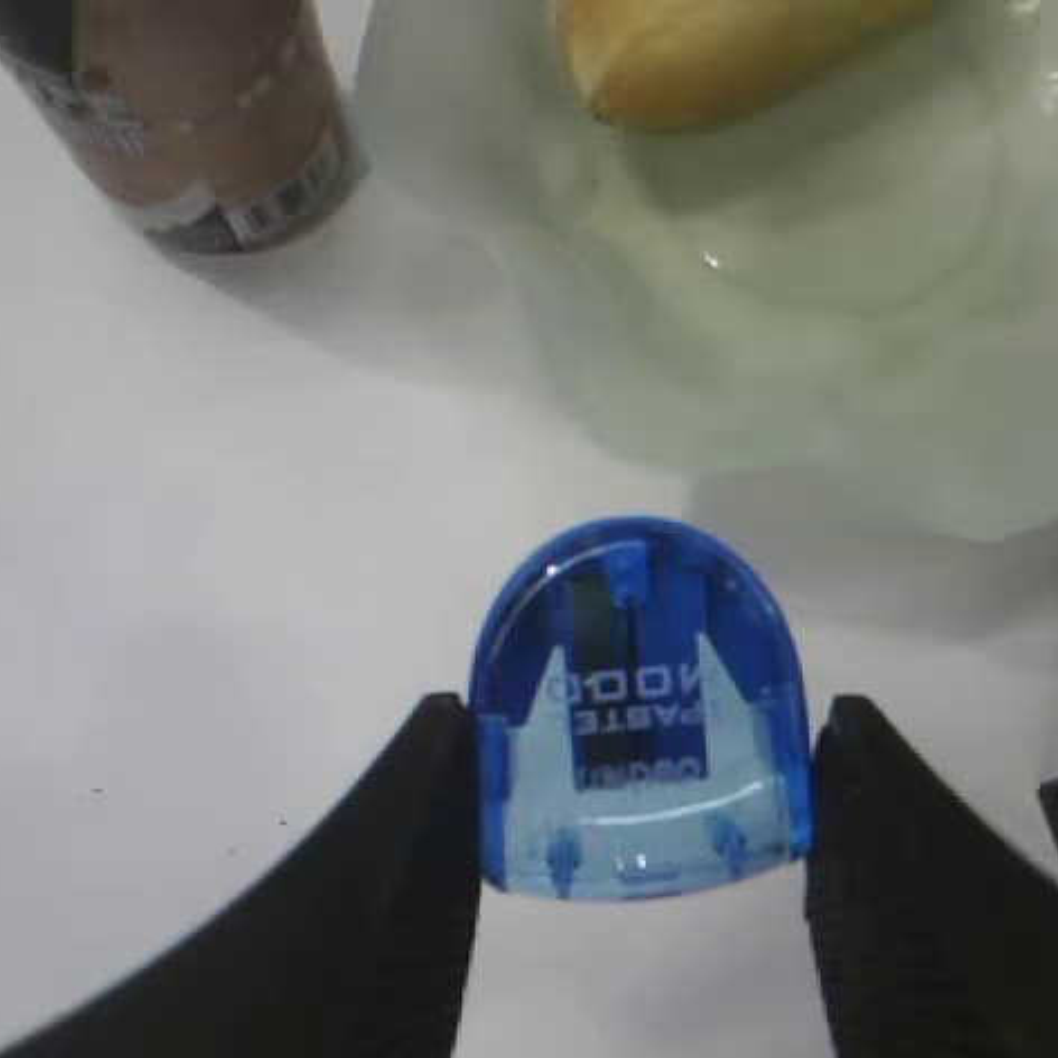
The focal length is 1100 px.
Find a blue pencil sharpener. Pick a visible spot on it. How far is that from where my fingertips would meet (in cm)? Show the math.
Where the fingertips would meet: at (639, 726), depth ~ 12.1 cm
Blue pencil sharpener: at (644, 707), depth ~ 11.5 cm
Forward = object depth - fingertip depth = 11.5 - 12.1 = -0.6 cm
Right of the fingertips ~ 0.1 cm
Down from the fingertips ~ -0.3 cm
Straight-line distance = sqrt(forward**2 + right**2 + down**2) = sqrt((-0.6)**2 + 0.1**2 + (-0.3)**2) = 0.7 cm
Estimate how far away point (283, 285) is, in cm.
25.7
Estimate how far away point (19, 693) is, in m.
0.23
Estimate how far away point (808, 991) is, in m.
0.23
